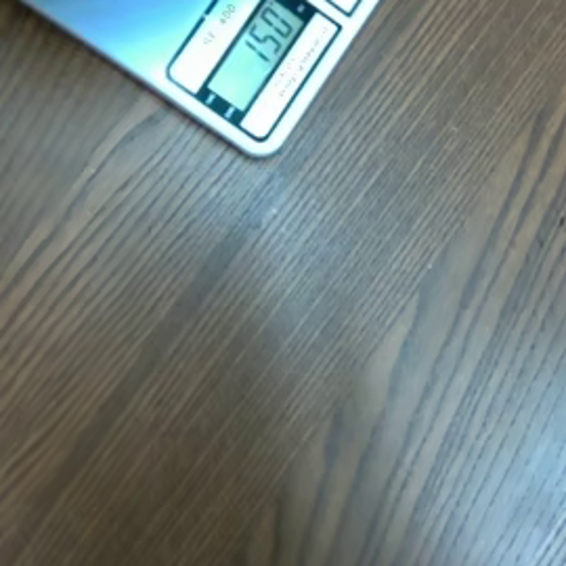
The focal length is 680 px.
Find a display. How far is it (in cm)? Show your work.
Position in the image: (269, 36)
Edge pixels: (226, 99), (287, 8)
Span in pixels = sqrt((287 - 226)**2 + (99 - 8)**2) = 110 px
Physical span ~ 5.1 cm
Depth = focal length * physical span / span in pixels = 680 * 5.1 / 110 = 31.5 cm
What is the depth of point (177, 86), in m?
0.307
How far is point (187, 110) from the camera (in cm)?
30.9
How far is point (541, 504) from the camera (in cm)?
33.1
